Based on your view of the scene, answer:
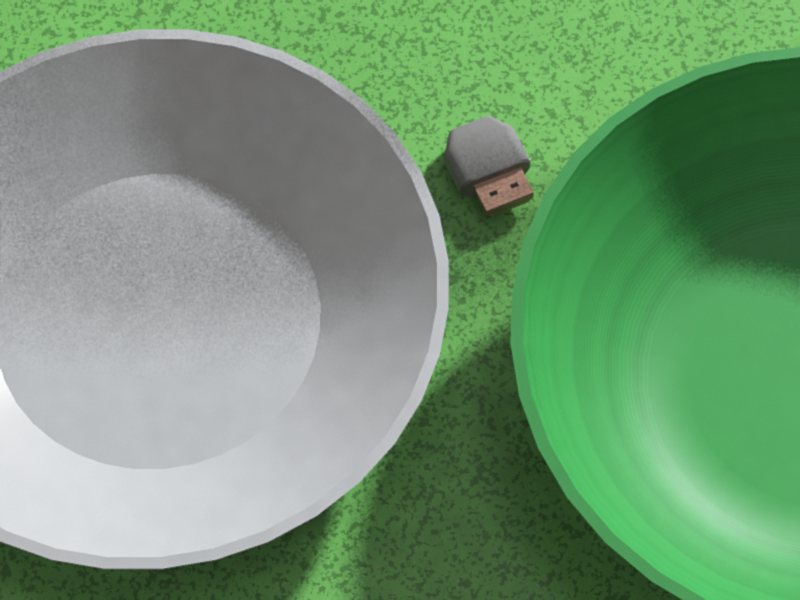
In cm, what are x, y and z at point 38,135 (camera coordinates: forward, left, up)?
(62.3, 9.8, 4.4)

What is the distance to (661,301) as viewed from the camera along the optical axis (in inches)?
23.97

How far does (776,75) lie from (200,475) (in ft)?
0.602

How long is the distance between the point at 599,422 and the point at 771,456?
0.046m

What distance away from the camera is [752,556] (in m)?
0.573

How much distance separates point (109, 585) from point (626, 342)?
0.147 metres

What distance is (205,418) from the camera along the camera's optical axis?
1.959 feet

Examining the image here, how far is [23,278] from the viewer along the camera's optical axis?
2.018 ft

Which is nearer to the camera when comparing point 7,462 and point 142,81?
point 7,462

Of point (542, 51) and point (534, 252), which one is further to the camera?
point (542, 51)

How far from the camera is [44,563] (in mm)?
584

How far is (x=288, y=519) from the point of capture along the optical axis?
56.4cm

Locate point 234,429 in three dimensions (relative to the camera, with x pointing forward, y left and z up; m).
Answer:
(0.596, 0.043, -0.033)

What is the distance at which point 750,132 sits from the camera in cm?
61.3

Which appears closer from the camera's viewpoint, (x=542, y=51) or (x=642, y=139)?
(x=642, y=139)

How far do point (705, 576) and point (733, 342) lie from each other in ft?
0.243

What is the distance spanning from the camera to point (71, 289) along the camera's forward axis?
2.013 ft
